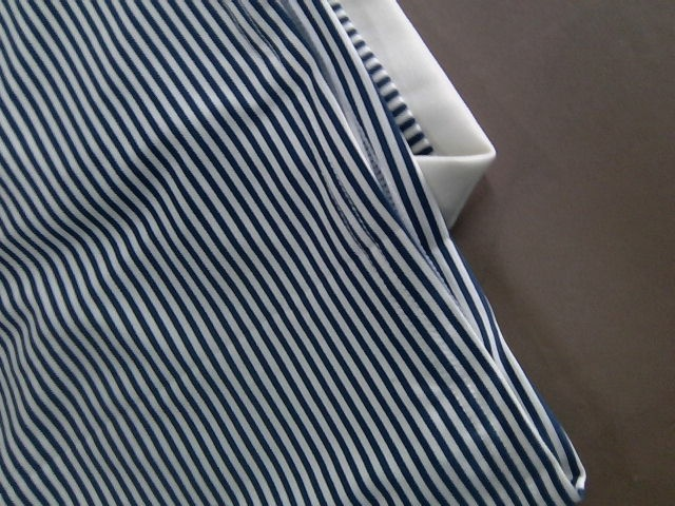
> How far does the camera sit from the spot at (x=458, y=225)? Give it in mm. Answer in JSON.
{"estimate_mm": 206}
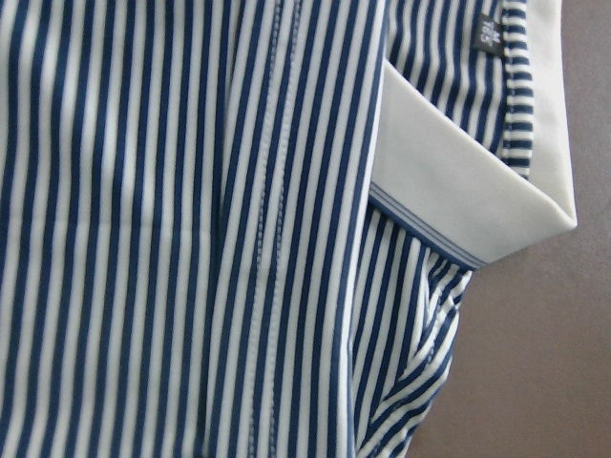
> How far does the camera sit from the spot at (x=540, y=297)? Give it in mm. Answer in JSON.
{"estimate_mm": 180}
